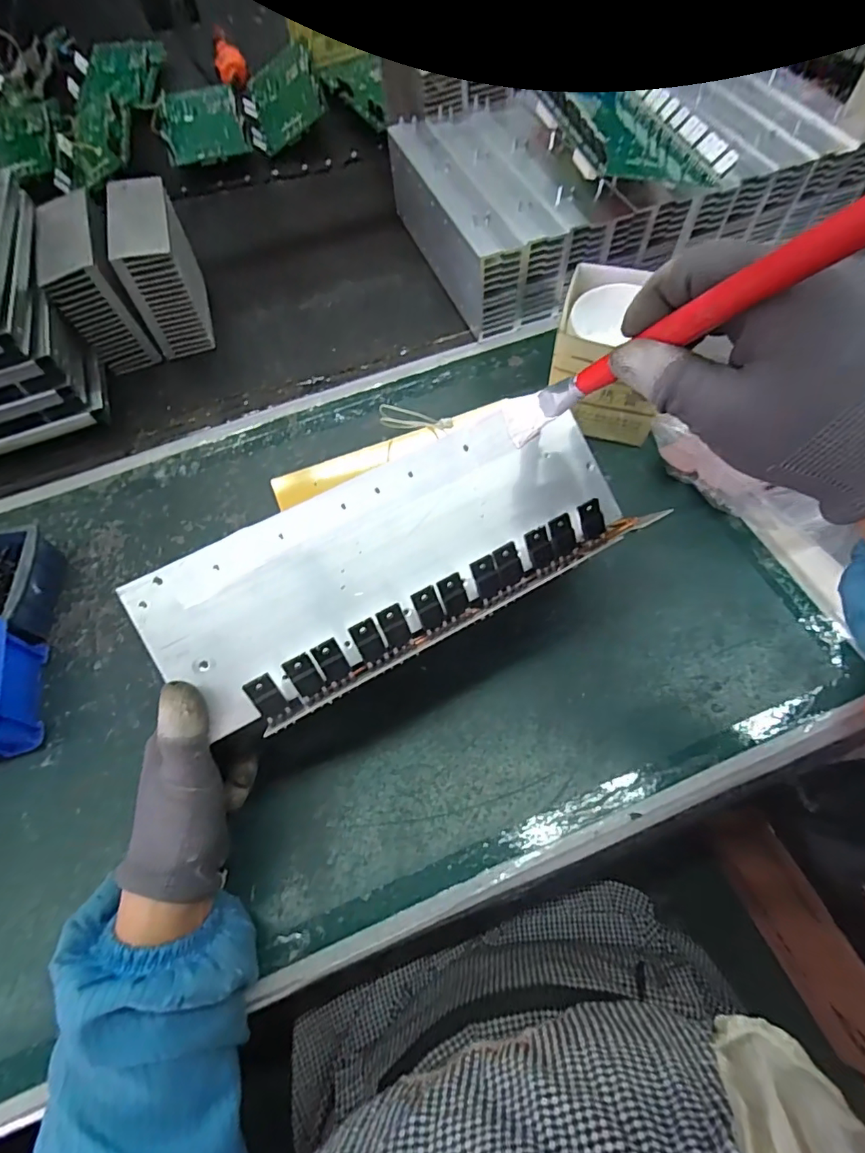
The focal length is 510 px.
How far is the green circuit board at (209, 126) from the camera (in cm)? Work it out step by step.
Endpoints: (160, 137), (239, 114)
Physical size ≈ 13.3 cm
Apparent size = √((239 - 160)² + (137 - 114)²) = 82 px
Depth = focal length × physical size / apparent size = 510 × 13.3 / 82 = 82.7 cm
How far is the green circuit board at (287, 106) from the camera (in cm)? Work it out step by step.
Endpoints: (288, 44), (288, 147)
Physical size ≈ 17.0 cm
Apparent size = 147 - 44 = 103 px
Depth = focal length × physical size / apparent size = 510 × 17.0 / 103 = 84.2 cm
